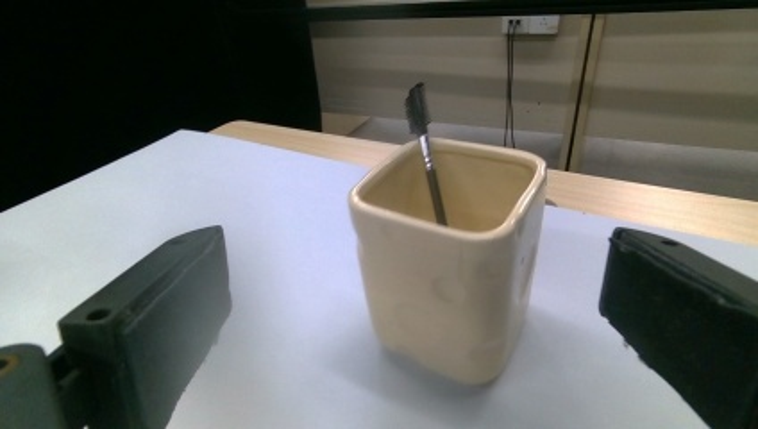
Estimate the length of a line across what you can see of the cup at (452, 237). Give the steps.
Real size ≈ 13.2 cm
Endpoints: (388, 347), (505, 148)
Size in pixels = √((505 − 388)² + (347 − 148)²) = 231 px
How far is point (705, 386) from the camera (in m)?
0.066
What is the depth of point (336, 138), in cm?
57.3
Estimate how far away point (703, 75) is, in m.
1.101
